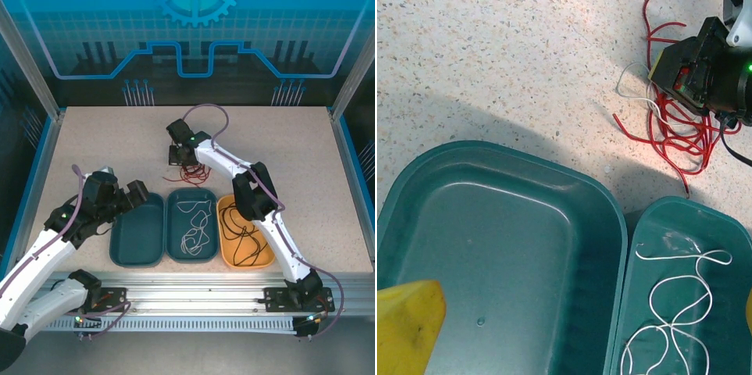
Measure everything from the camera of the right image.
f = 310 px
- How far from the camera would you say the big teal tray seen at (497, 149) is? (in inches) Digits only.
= 7.8
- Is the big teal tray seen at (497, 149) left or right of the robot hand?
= left
